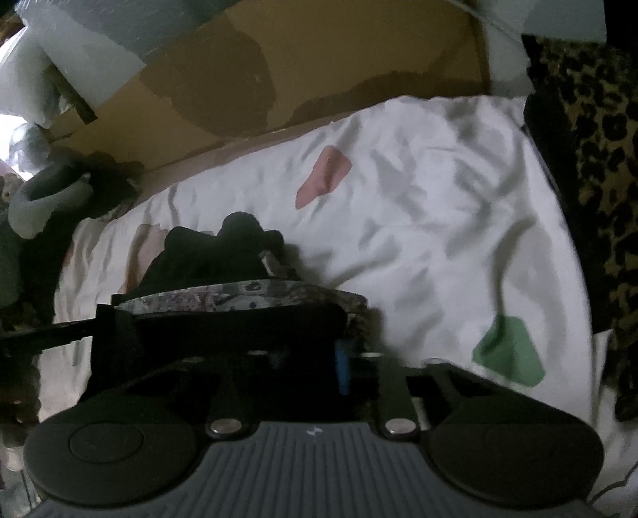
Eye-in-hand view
At what distance from the camera does the point at (109, 285) appear? Answer: 37.7 centimeters.
What depth does the camera see the point at (353, 117) at? Answer: 31.2 centimeters.
Checking: how far is the point at (459, 204) from the point at (406, 222)? Answer: 4.4 centimeters.
What is the direct line distance between the point at (109, 285) and the point at (474, 108)? Answer: 53.6 centimeters.
Can you tell me whether the point at (406, 222) or the point at (400, 393) is closer to the camera? Answer: The point at (400, 393).
How far is the point at (400, 393) located from the point at (403, 329)? Answer: 12.0 centimeters.
